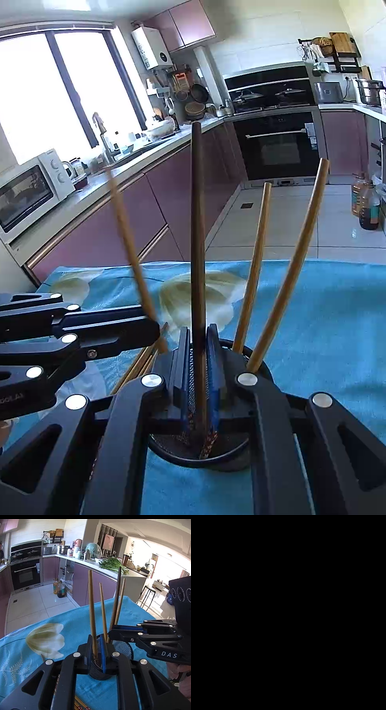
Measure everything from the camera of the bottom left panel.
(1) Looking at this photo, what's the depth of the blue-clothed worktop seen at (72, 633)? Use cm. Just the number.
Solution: 28.0
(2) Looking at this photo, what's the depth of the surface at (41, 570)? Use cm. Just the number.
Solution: 171.5
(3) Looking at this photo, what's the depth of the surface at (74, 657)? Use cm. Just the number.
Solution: 7.5
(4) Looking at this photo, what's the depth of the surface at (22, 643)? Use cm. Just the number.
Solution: 19.2
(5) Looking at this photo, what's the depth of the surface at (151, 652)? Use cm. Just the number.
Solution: 8.0
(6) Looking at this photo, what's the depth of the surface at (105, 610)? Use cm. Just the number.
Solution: 39.3
